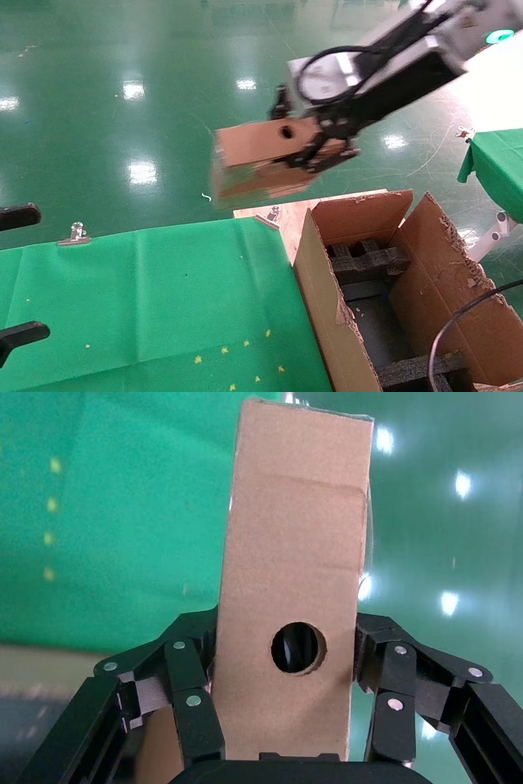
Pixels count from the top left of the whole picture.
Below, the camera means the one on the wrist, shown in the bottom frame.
| camera depth of the point at [17, 707] | 50.3 centimeters. |
| farthest of the point at [191, 509] and the point at [474, 642] | The point at [474, 642]. |
| the point at [194, 481] distance from lens | 58.2 centimeters. |
| distance camera to the point at [402, 602] | 78.8 centimeters. |
| lens-to-point at [145, 591] distance | 55.7 centimeters. |
